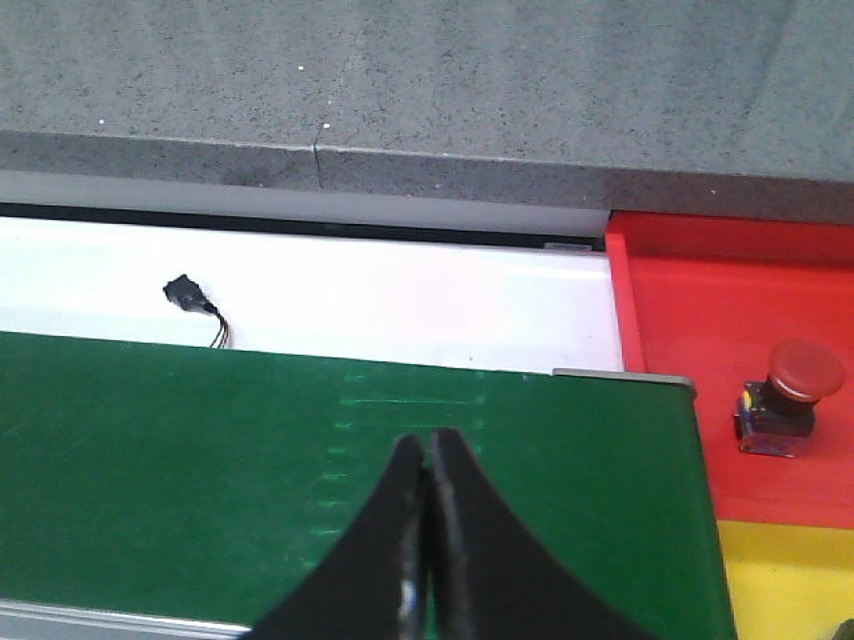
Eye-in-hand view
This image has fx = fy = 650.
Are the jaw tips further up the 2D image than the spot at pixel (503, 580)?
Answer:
Yes
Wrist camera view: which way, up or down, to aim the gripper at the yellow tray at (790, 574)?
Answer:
Down
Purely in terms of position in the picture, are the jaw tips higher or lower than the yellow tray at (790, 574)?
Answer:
Higher
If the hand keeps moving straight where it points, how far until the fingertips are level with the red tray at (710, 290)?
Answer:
366 millimetres
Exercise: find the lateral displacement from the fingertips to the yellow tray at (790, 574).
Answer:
Right by 197 millimetres
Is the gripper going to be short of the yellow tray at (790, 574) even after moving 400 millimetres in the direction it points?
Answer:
No
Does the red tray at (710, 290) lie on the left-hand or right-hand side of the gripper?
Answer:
Right
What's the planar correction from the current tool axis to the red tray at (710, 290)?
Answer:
Right by 215 millimetres, down by 92 millimetres
